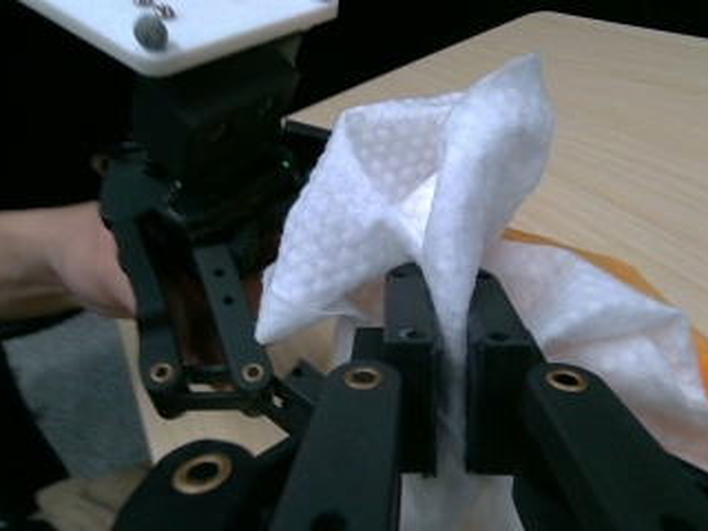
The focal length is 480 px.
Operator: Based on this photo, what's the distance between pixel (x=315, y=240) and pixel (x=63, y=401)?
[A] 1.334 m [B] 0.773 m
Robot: A
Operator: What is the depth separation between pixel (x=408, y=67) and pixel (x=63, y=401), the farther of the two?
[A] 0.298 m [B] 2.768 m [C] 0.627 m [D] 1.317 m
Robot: C
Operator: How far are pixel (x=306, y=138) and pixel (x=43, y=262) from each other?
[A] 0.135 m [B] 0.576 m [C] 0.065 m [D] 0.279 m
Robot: A
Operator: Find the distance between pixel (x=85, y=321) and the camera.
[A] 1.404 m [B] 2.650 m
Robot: A
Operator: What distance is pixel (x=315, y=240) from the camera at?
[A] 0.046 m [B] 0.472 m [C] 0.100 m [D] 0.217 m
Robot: C
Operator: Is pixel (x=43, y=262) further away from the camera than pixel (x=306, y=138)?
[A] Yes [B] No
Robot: A
